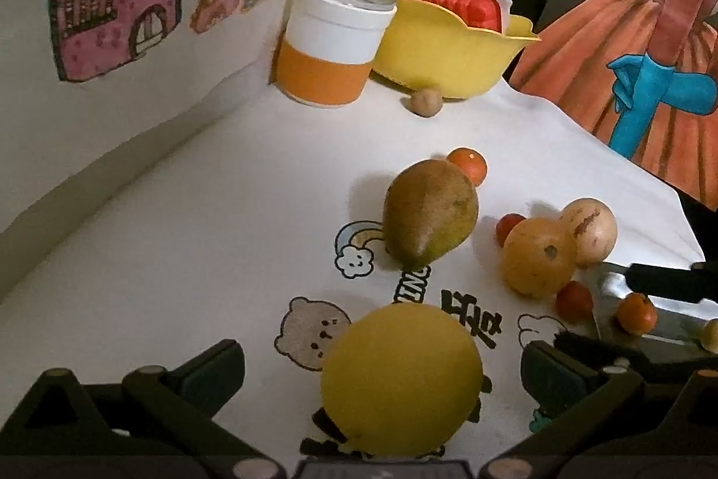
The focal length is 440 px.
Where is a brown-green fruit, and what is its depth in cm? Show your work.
Location: (432, 204)
Edge pixels: (401, 172), (450, 250)
Size in pixels = sqrt((450 - 401)**2 + (250 - 172)**2) = 92 px
Real size ~ 4.8 cm
Distance = focal length * real size / size in pixels = 440 * 4.8 / 92 = 23.0 cm
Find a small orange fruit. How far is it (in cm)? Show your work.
Location: (471, 156)
Edge pixels: (456, 149), (485, 177)
Size in pixels = sqrt((485 - 456)**2 + (177 - 149)**2) = 40 px
Real size ~ 3.0 cm
Distance = focal length * real size / size in pixels = 440 * 3.0 / 40 = 33.0 cm
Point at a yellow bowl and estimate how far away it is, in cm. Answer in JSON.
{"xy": [429, 47], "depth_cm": 35.9}
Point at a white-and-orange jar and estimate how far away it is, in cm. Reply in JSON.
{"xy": [341, 16], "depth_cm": 28.5}
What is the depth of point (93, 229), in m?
0.184
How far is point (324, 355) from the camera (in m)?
0.184
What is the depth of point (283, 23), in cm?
31.7
